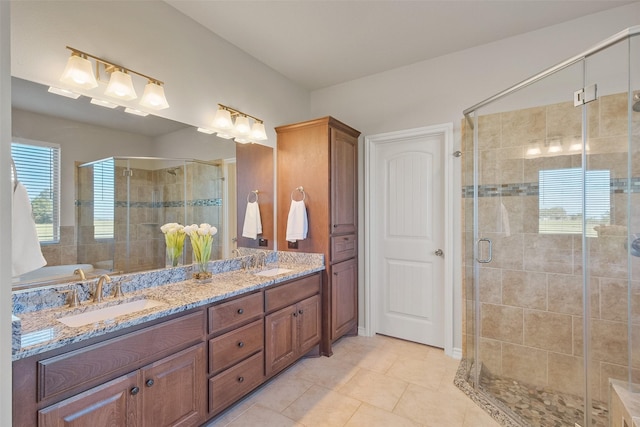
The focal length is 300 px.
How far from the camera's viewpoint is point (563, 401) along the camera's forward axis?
6.77 feet

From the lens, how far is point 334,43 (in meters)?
2.56

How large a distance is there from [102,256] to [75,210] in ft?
0.97

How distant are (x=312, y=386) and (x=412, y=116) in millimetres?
2496

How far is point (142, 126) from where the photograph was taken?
1948mm

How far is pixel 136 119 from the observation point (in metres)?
1.92

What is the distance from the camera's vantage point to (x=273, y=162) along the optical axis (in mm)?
2971

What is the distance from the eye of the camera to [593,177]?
1940mm

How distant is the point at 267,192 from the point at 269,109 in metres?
0.80

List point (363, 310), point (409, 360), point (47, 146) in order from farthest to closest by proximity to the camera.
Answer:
1. point (363, 310)
2. point (409, 360)
3. point (47, 146)

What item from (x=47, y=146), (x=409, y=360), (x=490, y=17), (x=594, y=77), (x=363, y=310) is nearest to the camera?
(x=47, y=146)

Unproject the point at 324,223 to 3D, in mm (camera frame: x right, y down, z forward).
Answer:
(40, 89, 2713)

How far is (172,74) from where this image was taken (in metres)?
2.08

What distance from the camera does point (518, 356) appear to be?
7.77 ft

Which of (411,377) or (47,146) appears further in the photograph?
(411,377)

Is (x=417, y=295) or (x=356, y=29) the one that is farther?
(x=417, y=295)

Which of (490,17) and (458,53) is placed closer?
(490,17)

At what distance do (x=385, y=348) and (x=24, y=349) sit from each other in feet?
8.50

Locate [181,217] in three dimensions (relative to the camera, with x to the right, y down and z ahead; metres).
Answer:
(-0.98, 0.03, 2.15)

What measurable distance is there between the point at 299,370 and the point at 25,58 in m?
2.58

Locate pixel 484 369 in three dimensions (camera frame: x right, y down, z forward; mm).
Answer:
(1301, 1234, 2408)

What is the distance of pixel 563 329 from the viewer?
86.0 inches

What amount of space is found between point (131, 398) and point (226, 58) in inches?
93.9
